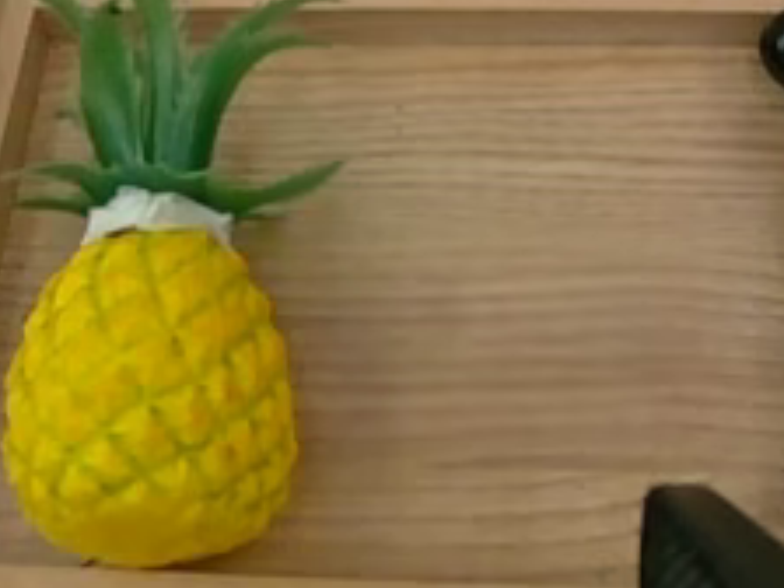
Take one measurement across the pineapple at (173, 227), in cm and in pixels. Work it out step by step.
Physical size ≈ 11.1 cm
Edges: (160, 566), (181, 35)
Apparent size = √((181 - 160)² + (566 - 35)²) = 531 px
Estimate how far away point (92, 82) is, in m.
0.287
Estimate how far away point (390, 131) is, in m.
0.344
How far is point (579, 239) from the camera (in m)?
0.326
